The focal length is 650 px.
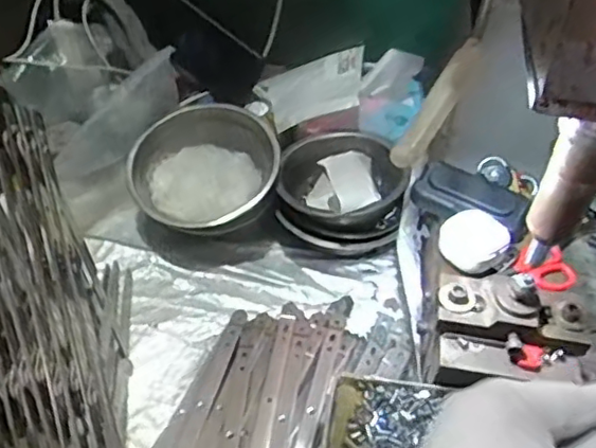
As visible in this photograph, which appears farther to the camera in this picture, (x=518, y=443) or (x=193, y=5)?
(x=193, y=5)

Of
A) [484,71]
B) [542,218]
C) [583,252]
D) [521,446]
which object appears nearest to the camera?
[521,446]

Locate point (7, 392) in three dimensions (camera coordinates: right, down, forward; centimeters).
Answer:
(-21.7, 12.6, 47.9)

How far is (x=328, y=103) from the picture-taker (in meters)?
0.758

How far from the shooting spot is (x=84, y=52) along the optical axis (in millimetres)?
801

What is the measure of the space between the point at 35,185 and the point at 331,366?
0.305 metres

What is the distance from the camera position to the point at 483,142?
66.1 cm

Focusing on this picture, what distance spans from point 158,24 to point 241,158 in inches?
8.16

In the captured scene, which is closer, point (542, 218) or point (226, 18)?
point (542, 218)

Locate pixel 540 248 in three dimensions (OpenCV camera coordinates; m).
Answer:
(0.174, 0.018, 0.471)

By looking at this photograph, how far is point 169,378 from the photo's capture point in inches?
23.84

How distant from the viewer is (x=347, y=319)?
666 mm

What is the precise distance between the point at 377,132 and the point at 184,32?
275mm

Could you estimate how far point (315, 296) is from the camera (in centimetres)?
69.4

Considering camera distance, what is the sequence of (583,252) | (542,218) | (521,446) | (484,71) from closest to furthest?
1. (521,446)
2. (542,218)
3. (484,71)
4. (583,252)

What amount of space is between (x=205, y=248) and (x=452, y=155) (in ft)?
0.923

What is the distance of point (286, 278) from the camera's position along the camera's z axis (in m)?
0.697

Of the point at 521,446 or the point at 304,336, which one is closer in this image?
the point at 521,446

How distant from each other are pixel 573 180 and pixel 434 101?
0.337ft

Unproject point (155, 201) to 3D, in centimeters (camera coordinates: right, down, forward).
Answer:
(-15.4, -2.4, 70.0)

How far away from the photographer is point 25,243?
47.4 centimetres

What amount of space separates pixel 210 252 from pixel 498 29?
1.198 ft

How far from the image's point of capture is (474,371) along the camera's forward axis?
517mm
